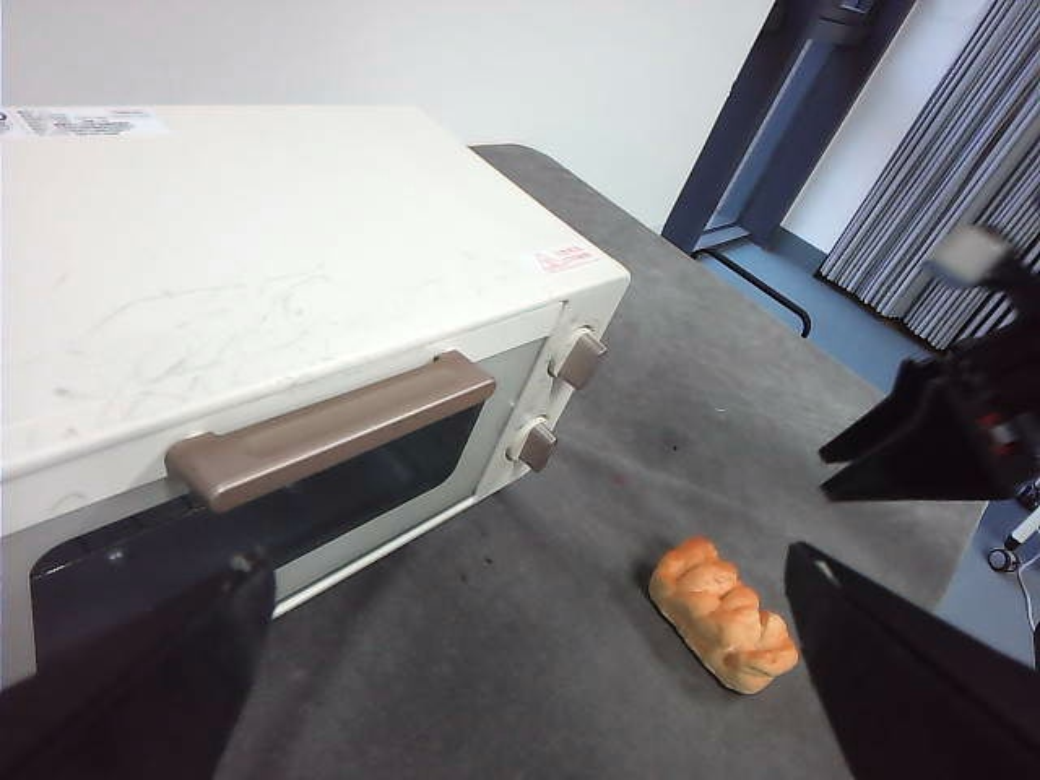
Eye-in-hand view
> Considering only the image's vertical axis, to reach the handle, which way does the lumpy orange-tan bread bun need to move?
Up
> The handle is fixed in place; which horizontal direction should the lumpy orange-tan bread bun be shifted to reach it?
Left
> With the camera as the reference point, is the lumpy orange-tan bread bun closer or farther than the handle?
Farther
